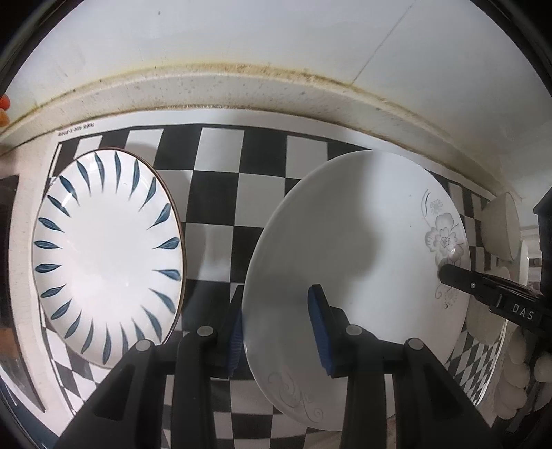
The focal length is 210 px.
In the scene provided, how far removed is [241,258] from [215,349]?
0.419ft

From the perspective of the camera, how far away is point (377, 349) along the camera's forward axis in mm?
66

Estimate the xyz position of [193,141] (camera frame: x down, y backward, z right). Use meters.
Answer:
(-0.100, -0.196, -0.091)

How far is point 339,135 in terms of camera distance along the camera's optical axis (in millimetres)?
232

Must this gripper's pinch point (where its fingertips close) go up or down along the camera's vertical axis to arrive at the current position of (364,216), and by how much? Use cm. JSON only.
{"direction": "up", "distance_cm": 4.9}

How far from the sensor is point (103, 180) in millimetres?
172

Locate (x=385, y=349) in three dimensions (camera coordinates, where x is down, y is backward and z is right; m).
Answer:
(0.048, -0.071, 0.045)

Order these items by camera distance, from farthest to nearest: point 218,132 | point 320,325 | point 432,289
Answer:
point 218,132, point 432,289, point 320,325

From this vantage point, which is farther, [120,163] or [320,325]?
[120,163]

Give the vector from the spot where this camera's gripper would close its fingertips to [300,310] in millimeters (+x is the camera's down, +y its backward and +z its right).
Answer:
(14, -2, 15)

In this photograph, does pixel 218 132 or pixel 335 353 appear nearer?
pixel 335 353

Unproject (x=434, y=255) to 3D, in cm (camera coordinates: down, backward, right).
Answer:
(2.0, -16.1, 14.9)

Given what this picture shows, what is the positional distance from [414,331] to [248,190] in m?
0.218

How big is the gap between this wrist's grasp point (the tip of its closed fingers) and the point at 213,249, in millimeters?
90

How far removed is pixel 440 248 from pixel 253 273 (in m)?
0.175

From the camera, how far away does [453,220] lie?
0.482 feet

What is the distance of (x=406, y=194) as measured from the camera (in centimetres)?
14.5

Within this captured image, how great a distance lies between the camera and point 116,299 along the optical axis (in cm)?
16.8

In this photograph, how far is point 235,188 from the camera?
20.1 centimetres

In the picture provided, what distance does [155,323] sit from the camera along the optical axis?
174 mm

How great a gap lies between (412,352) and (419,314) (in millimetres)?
135

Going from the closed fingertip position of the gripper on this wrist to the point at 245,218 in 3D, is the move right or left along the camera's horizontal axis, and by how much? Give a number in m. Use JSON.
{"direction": "left", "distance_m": 0.031}

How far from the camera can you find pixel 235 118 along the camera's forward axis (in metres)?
0.208

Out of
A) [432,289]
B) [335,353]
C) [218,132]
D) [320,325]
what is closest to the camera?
[335,353]

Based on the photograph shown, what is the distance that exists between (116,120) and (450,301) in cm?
44.0

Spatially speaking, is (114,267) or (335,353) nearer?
(335,353)
